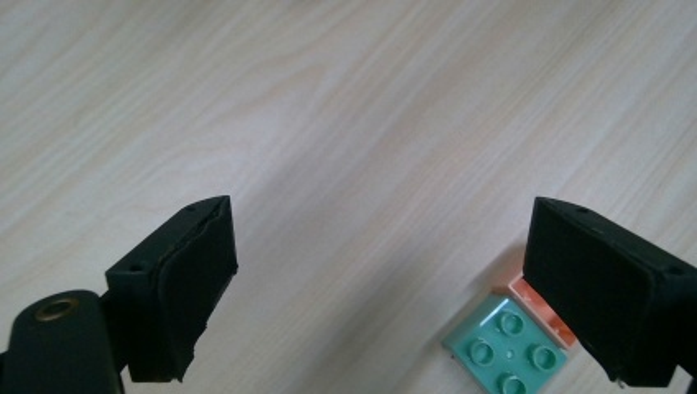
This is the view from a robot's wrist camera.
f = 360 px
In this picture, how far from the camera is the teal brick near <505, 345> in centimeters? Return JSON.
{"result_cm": 13.6}
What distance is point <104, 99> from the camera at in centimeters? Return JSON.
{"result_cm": 19.1}
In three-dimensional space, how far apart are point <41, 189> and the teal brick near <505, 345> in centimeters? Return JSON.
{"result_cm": 22.9}
